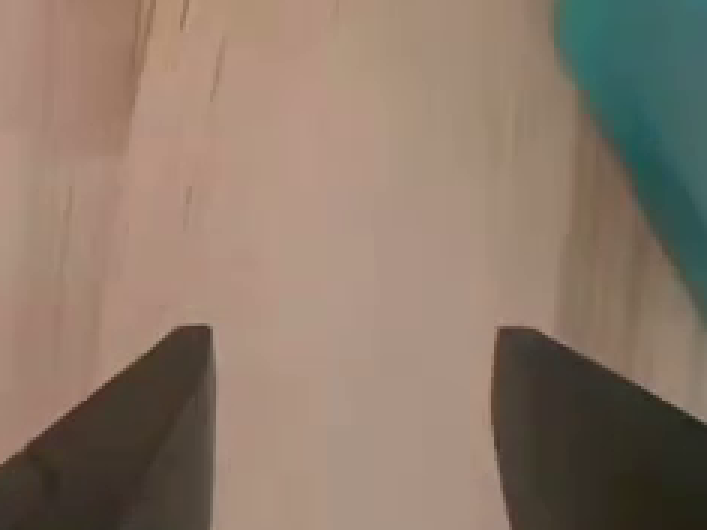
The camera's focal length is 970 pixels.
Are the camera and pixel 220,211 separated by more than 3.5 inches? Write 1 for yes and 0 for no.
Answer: 1
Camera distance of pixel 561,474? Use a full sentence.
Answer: By my estimate, pixel 561,474 is 3.5 inches from the camera.
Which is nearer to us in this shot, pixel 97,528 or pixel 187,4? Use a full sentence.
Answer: Of pixel 97,528 and pixel 187,4, the shallower in depth is pixel 97,528.
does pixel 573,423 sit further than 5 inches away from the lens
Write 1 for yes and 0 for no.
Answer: 0
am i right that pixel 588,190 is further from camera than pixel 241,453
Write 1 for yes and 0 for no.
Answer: 1
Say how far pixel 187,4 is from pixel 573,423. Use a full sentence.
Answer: Measured in 3D, the distance from pixel 187,4 to pixel 573,423 is 5.1 inches.
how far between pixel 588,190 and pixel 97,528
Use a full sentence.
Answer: The distance separating pixel 588,190 and pixel 97,528 is roughly 7.7 inches.
